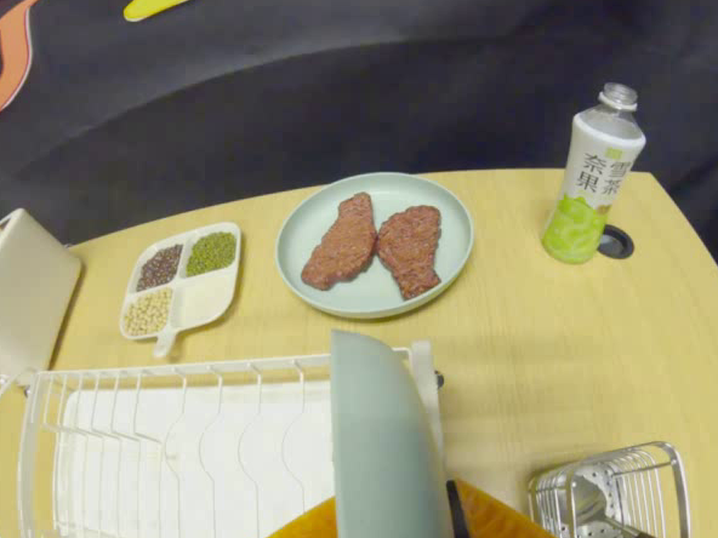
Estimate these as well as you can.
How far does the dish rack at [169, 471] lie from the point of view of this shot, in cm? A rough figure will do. 28cm
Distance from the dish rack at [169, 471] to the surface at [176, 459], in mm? 17mm
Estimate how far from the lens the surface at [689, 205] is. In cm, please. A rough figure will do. 63cm
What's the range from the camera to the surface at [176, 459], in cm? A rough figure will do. 29cm
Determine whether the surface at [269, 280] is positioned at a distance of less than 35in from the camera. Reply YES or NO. YES
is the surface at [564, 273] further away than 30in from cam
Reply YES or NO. NO
